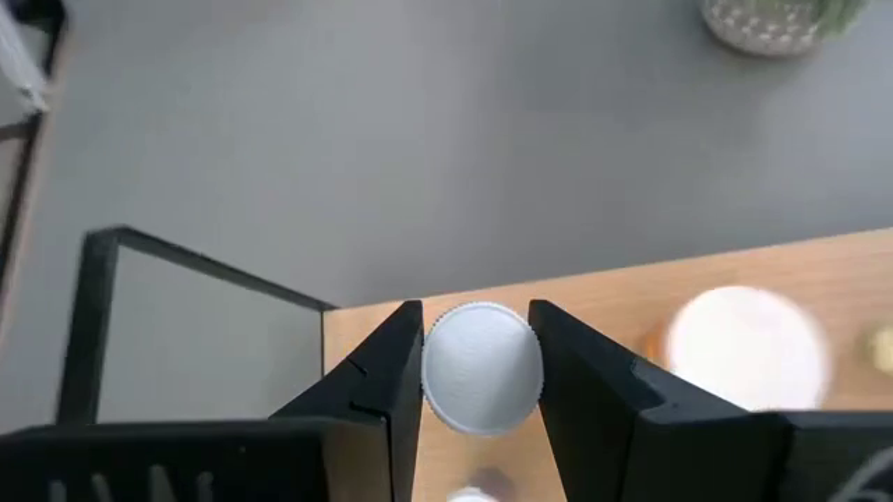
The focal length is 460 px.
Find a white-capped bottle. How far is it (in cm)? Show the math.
Pixel: (480, 368)
Opposite edges: (482, 301), (482, 435)
Size in pixels = 435 − 301 = 134 px
True size ≈ 2.5 cm
Depth = focal length × true size ÷ size in pixels = 460 × 2.5 ÷ 134 = 8.6 cm
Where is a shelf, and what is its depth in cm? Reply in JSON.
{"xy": [782, 272], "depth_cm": 20.2}
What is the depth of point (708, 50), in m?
0.292
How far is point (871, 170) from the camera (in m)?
0.251
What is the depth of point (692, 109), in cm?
28.3
